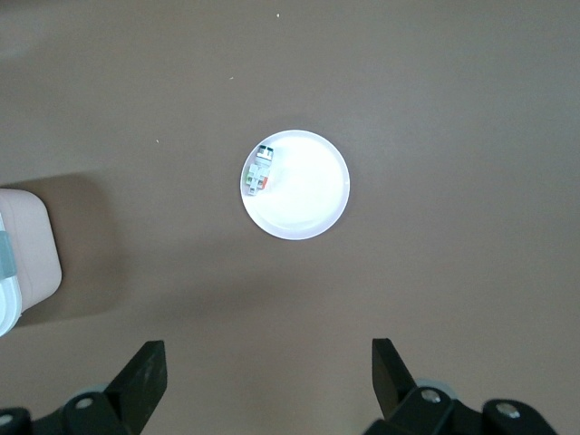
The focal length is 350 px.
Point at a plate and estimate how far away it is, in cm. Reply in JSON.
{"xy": [303, 199], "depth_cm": 60.9}
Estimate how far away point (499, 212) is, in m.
0.61
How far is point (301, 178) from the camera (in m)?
0.61
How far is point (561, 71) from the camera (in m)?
0.58
